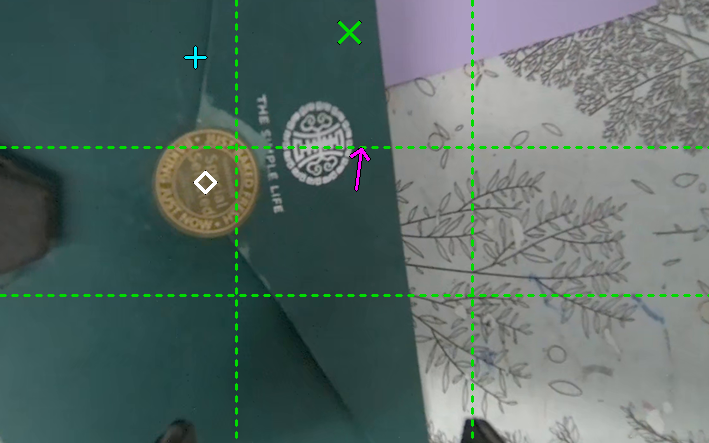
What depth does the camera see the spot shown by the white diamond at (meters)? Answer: ~0.100 meters
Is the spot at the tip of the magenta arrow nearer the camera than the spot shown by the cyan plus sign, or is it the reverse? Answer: the spot shown by the cyan plus sign
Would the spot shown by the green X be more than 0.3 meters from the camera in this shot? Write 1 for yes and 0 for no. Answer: 0
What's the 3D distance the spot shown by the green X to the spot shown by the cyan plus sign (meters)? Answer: ~0.039 meters
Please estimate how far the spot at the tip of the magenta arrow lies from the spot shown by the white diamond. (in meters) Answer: ~0.042 meters
